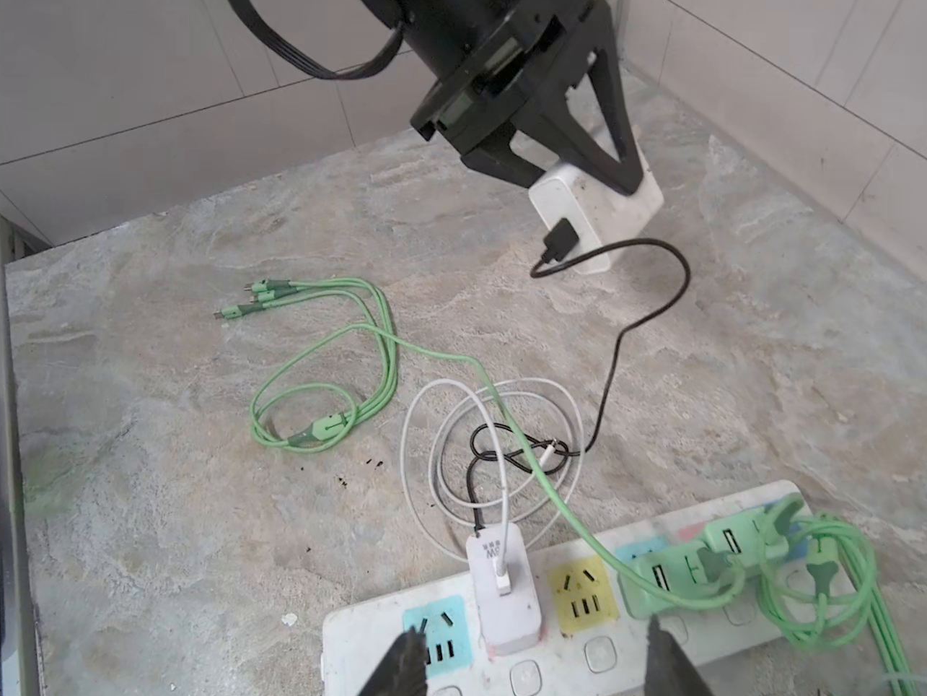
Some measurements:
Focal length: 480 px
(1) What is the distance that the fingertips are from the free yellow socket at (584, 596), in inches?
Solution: Looks like 7.9 inches.
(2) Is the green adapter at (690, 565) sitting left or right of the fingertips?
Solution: Right for the green adapter at (690, 565).
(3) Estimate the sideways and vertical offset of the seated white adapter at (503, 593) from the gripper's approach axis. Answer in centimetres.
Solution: Move the gripper 1.2 centimetres left and 9.7 centimetres down.
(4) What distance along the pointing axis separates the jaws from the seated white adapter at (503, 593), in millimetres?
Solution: It's 101 millimetres.
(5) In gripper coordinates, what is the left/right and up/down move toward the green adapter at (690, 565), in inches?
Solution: Aligning the claw with the green adapter at (690, 565) in the gripper's own frame takes 3.2 inches right and 3.8 inches down.
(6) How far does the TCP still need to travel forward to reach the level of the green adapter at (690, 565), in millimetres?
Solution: The green adapter at (690, 565): 115 millimetres.
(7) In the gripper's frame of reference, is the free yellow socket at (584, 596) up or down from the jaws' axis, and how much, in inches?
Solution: The up/down offset of the free yellow socket at (584, 596) from the tool axis, in the gripper's own frame, is 5.6 inches down.
